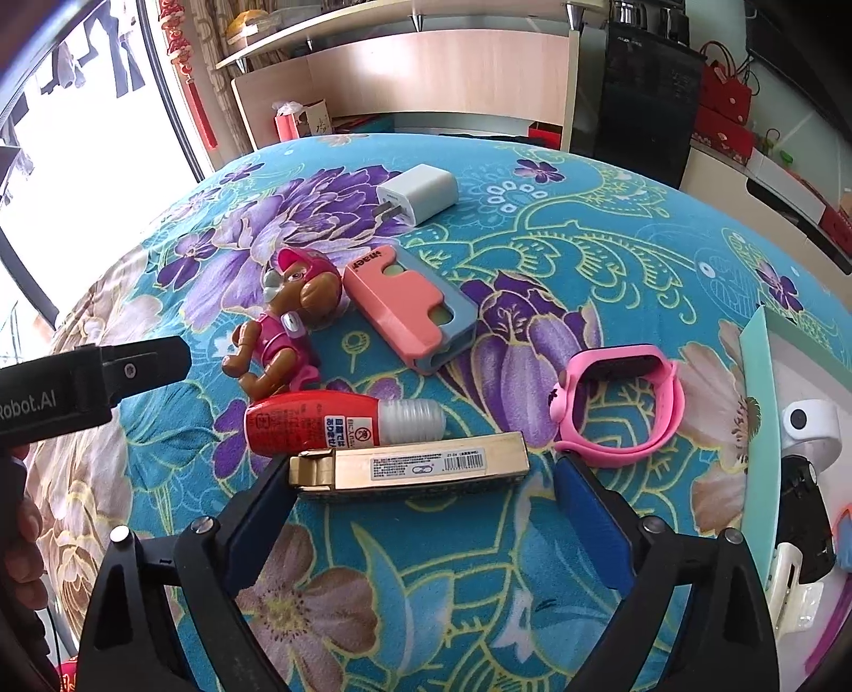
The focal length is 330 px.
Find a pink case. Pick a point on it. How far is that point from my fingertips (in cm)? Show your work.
Where the fingertips would meet: at (427, 455), depth ~ 12.9 cm
Pink case: at (410, 314), depth ~ 13.6 cm
Forward = object depth - fingertip depth = 13.6 - 12.9 = 0.7 cm
Right of the fingertips ~ -0.7 cm
Down from the fingertips ~ -5.8 cm
Distance = sqrt(forward**2 + right**2 + down**2) = sqrt(0.7**2 + (-0.7)**2 + (-5.8)**2) = 5.9 cm
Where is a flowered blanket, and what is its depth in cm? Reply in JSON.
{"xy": [532, 224], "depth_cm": 19.2}
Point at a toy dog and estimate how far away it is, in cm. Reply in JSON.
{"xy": [290, 320], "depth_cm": 12.8}
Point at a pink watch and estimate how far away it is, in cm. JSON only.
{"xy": [620, 405], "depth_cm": 12.4}
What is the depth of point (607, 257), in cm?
17.1
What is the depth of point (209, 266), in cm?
20.8
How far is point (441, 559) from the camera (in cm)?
9.8
